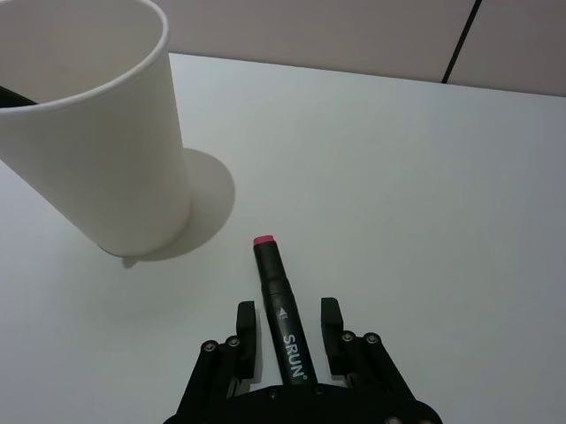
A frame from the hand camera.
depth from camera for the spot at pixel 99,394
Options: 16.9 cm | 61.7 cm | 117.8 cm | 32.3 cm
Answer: 16.9 cm
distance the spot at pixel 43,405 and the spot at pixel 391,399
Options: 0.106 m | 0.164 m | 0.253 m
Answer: 0.164 m
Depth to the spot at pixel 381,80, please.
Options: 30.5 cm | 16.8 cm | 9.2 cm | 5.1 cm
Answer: 30.5 cm
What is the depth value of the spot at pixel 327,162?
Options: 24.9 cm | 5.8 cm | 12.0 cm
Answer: 24.9 cm
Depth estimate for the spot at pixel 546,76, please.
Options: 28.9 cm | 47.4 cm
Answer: 28.9 cm
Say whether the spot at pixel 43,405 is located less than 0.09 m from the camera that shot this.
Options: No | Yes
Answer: No
